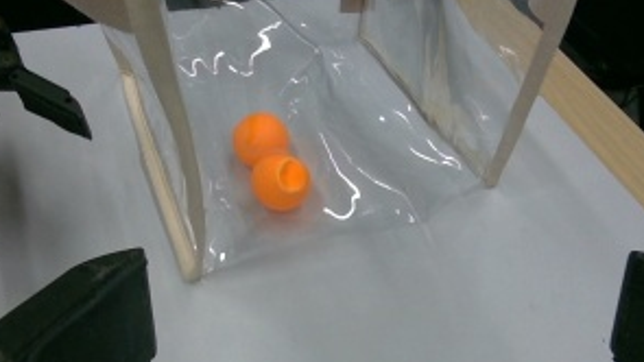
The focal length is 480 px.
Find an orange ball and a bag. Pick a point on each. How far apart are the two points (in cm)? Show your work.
Orange ball: at (260, 131), depth: about 33.2 cm
Bag: at (391, 64), depth: about 43.5 cm
Offset in the image plane: about 13.3 cm
Depth offset = 43.5 - 33.2 = 10.3 cm
Total distance = sqrt(offset in the image plane^2 + depth offset^2) = sqrt(13.3^2 + 10.3^2) = 16.8 cm
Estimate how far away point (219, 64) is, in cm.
39.5
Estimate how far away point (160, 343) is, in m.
0.274
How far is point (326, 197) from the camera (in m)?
0.344
